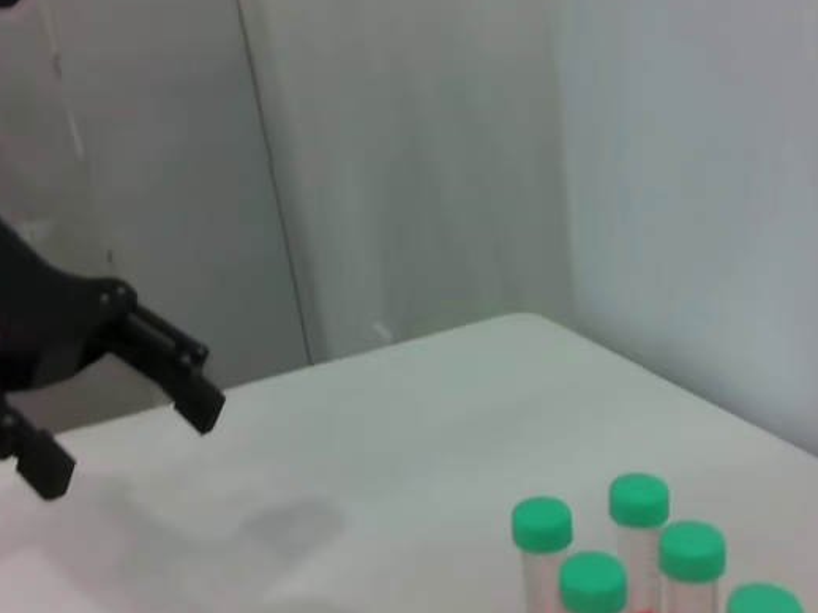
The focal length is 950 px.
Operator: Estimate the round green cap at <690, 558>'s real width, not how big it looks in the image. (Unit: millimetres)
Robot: Roughly 25mm.
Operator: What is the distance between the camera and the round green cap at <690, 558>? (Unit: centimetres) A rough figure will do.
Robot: It's 37cm away.
